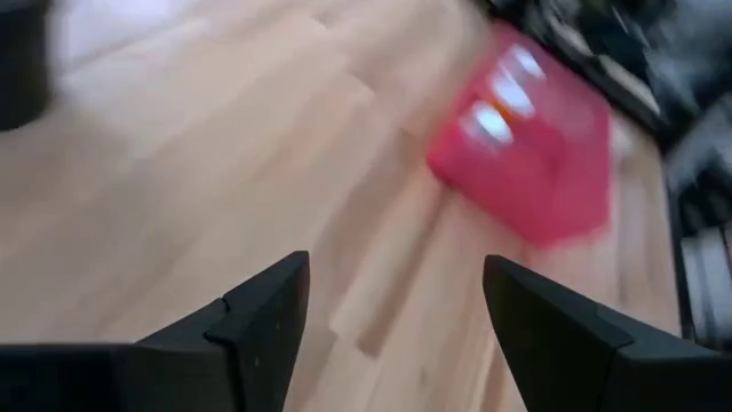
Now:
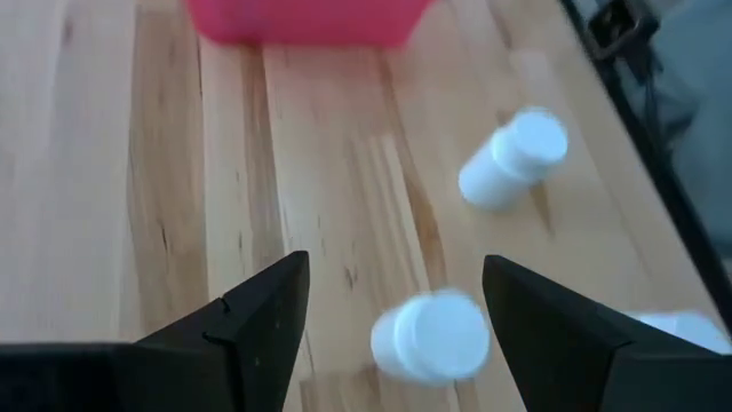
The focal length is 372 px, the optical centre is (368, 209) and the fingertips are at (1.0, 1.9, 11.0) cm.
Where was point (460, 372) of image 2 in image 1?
out of view
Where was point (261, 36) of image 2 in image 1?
[461, 183]
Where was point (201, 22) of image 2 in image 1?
[432, 153]
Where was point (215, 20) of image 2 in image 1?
[442, 157]
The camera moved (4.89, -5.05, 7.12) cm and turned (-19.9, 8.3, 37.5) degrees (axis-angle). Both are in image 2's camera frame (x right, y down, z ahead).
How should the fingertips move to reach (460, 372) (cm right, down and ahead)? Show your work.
Same point in image 1: out of view, so can't triangulate
Estimated depth: about 15.5 cm
Right of the camera = (x - centre x) * depth / focal length = (460 - 368) * 15.5 / 372 = 3.8 cm
Down from the camera = (y - centre y) * depth / focal length = (372 - 209) * 15.5 / 372 = 6.8 cm
From the fingertips = (right, down, depth) - fingertips = (3.8, 6.8, 15.5) - (1.0, 1.9, 11.0) = (2.8, 4.9, 4.5) cm
Between the fingers? no
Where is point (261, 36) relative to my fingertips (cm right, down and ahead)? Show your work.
Same point in image 1: (461, 183)
Lens distortion: small
With the camera's turn undone = (461, 183) rotated by (19.9, -8.3, -37.5) degrees = (334, 15)
Parallax in x = 334 - 261 = 73 px
Pixels from centre = 334 - 368 = -34 px
Depth = (focal length * move right - pixels from centre * move ahead) / parallax = (372 * 4.89 - (-34) * 7.12) / 73 = (1819.08 - (-242.08)) / 73 = 2061.16 / 73 = 28.2 cm
Right of the camera = (x - centre x) * depth / focal length = (261 - 368) * 28.2 / 372 = -8.1 cm
Down from the camera = (y - centre y) * depth / focal length = (36 - 209) * 28.2 / 372 = -13.1 cm
From the fingertips = (right, down, depth) - fingertips = (-8.1, -13.1, 28.2) - (1.0, 1.9, 11.0) = (-9.1, -15.0, 17.2) cm
Between the fingers? no
